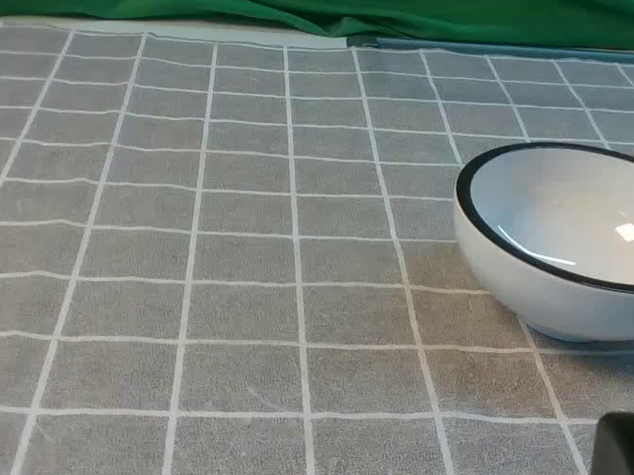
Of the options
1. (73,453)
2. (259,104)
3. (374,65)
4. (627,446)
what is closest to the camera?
(627,446)

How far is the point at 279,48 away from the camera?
0.588 m

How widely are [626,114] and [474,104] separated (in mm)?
100

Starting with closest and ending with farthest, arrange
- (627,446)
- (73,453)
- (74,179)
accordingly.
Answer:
(627,446), (73,453), (74,179)

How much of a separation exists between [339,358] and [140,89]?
255mm

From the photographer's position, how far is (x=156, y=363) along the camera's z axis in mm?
320

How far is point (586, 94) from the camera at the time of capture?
22.47 inches

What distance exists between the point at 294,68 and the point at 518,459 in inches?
13.21

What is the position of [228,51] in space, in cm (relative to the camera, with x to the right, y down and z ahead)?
(-5.9, -12.6, 57.7)

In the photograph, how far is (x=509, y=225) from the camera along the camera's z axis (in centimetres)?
37.0

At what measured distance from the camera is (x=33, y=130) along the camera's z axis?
1.507 ft

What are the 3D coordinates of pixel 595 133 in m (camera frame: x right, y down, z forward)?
(0.171, -0.064, 0.521)

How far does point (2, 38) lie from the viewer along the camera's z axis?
0.556m

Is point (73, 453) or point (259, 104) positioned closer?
point (73, 453)

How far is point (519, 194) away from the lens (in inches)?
14.91

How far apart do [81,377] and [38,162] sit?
0.529 ft

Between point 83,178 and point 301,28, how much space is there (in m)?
0.249

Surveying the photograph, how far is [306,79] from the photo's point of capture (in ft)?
1.807

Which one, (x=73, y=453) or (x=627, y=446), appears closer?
(x=627, y=446)

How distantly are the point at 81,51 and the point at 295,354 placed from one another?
309 millimetres

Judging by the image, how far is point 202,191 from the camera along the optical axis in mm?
426

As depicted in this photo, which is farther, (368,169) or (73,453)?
(368,169)

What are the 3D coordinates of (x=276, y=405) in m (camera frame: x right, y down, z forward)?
(-0.015, 0.061, 0.308)
